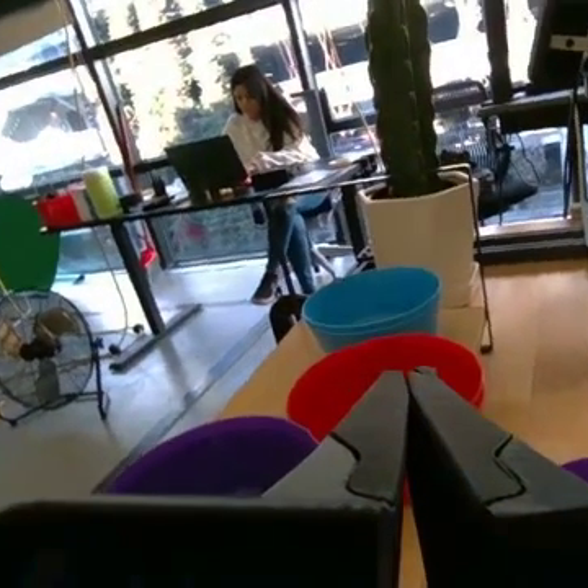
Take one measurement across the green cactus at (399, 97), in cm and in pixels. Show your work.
Real size ≈ 6.4 cm
Opposite edges: (374, 100), (432, 94)
Size in pixels = sqrt((432 - 374)^2 + (100 - 94)^2) = 58 px
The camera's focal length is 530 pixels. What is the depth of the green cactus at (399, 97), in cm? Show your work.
Distance from the camera = focal length * real size / size in pixels = 530 * 6.4 / 58 = 58.5 cm
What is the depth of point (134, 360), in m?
2.855
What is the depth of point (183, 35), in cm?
348.4
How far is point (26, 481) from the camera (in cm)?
200.8
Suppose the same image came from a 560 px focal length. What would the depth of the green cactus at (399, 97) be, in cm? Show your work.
Distance from the camera = focal length * real size / size in pixels = 560 * 6.4 / 58 = 61.8 cm
